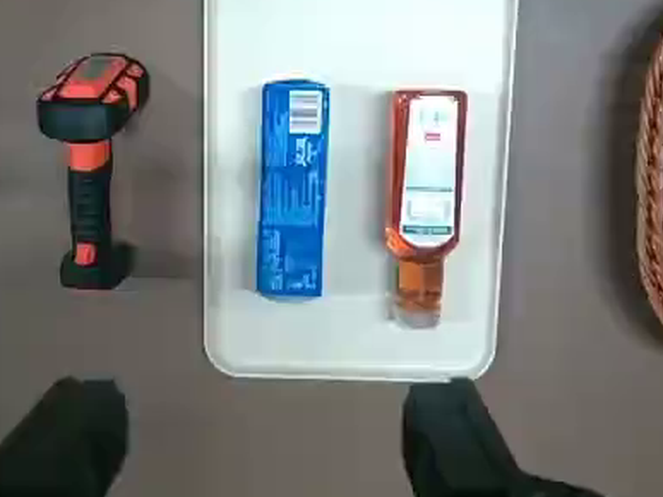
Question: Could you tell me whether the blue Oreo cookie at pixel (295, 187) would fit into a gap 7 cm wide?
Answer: Yes

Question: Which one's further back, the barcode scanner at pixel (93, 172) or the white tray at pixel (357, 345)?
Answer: The white tray

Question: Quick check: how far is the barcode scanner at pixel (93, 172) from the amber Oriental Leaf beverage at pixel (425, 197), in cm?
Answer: ~26.4 cm

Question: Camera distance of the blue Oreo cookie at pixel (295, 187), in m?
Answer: ~0.535 m

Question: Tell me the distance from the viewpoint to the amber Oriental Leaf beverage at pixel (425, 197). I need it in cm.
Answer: ~52.9 cm

